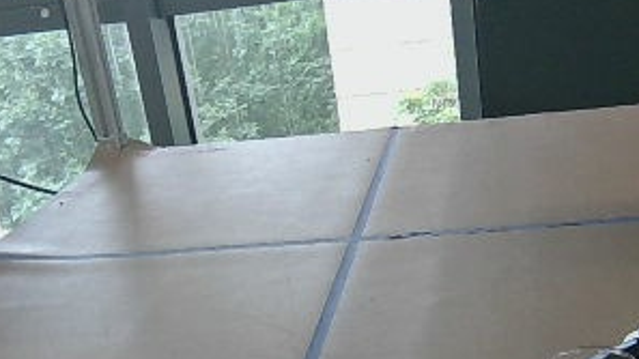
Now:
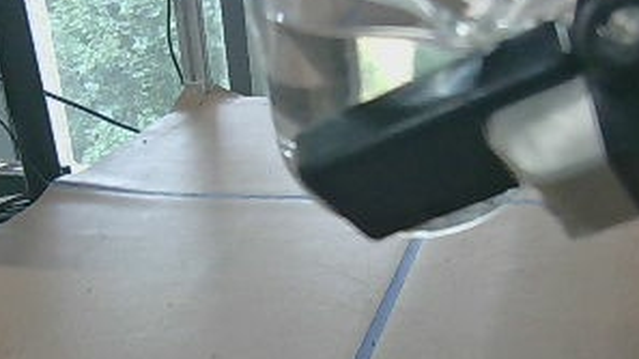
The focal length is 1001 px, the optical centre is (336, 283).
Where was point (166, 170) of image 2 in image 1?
[85, 232]
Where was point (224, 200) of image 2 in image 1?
[145, 258]
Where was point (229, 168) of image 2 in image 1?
[148, 224]
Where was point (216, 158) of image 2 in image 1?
[134, 214]
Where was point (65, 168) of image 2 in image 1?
out of view
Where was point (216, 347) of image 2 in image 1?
out of view
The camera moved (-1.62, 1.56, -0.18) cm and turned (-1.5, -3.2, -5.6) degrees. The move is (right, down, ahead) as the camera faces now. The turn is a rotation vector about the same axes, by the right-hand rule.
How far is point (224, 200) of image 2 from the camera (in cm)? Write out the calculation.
Match in image 1: (145, 258)
Lens distortion: small
Corrected for the turn = (145, 258) rotated by (1.5, 3.2, 5.6) degrees = (207, 216)
Shift in x = 207 - 224 = -17 px
Pixels from centre = 207 - 336 = -129 px
Depth = (focal length * move right - pixels from centre * move ahead) / shift = (1001 * (-1.62) - (-129) * (-0.18)) / (-17) = (-1621.62 - 23.22) / (-17) = -1644.84 / (-17) = 96.8 cm
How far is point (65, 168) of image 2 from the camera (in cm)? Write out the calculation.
Match in image 1: out of view, so can't triangulate
Estimated depth: about 119.1 cm
